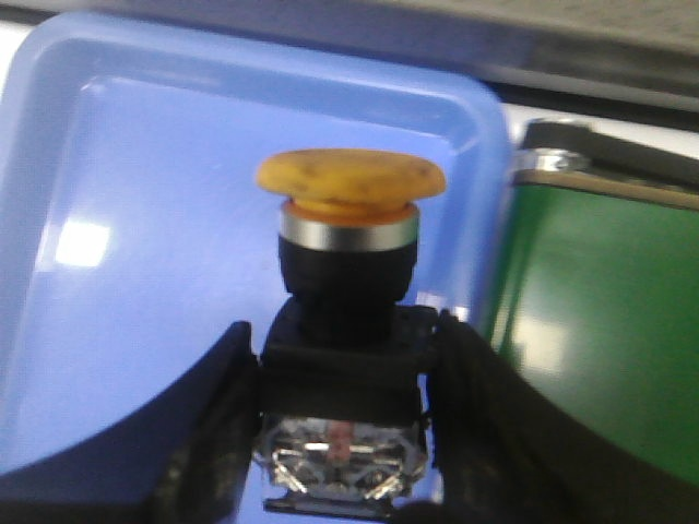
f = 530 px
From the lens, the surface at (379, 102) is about 0.27 m away.
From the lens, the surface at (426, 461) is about 0.11 m away.
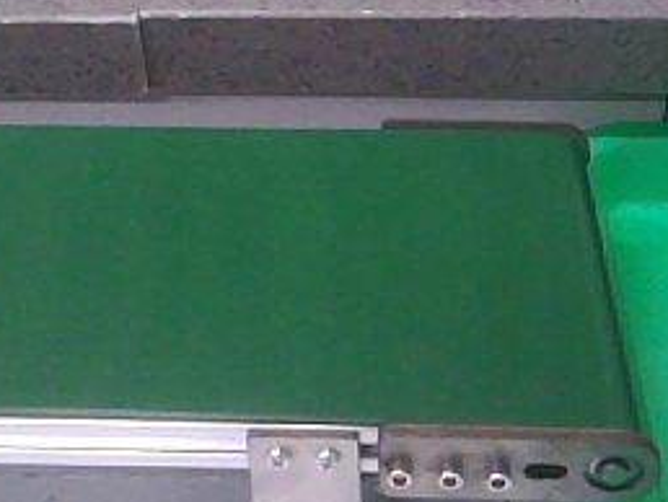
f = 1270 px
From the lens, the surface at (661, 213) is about 0.56 m away.
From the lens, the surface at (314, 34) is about 0.53 m away.
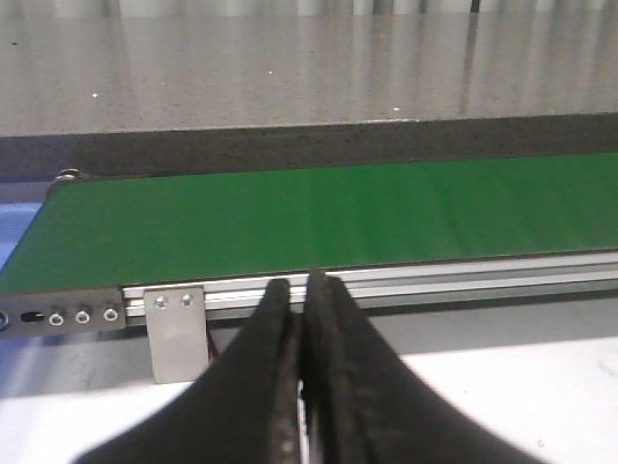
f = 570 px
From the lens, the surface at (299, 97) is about 0.58 m away.
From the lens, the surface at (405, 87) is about 0.61 m away.
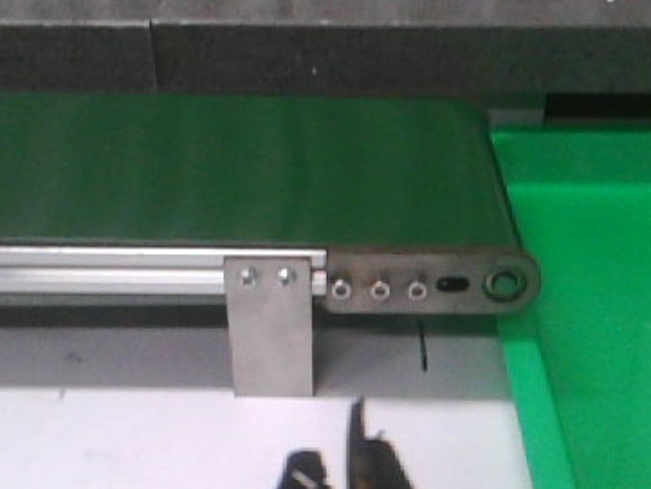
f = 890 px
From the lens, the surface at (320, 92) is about 0.51 m away.
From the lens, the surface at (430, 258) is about 0.33 m away.
